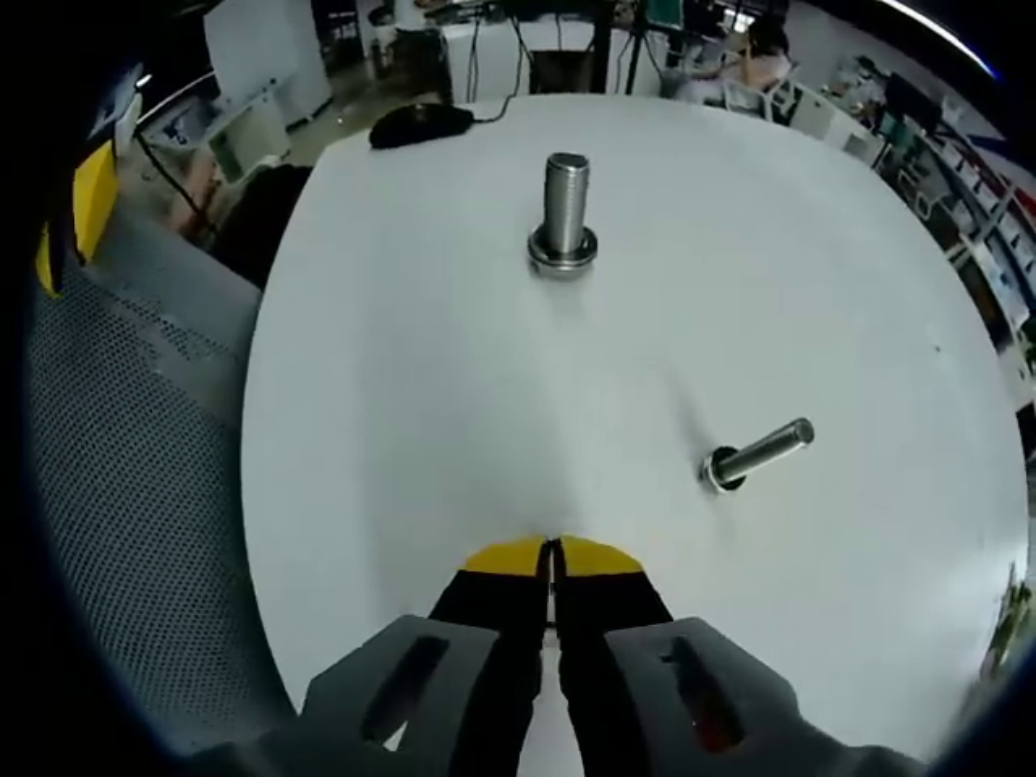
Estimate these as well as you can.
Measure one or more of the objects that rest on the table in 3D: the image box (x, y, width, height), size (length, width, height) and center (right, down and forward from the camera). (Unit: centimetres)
1. silver metal bolt: [703, 418, 111, 72], [1.6, 1.3, 5.9], [8.1, 2.5, 10.0] cm

